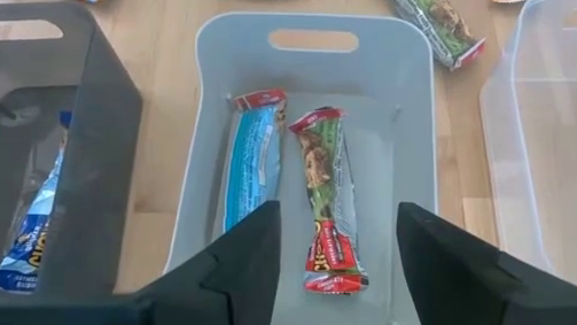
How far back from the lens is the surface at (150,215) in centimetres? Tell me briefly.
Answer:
The camera is 26.9 centimetres from the surface at (150,215).
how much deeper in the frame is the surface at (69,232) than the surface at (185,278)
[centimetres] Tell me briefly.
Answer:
It's 13.8 centimetres deeper.
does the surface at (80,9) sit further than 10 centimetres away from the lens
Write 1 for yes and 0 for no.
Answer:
1
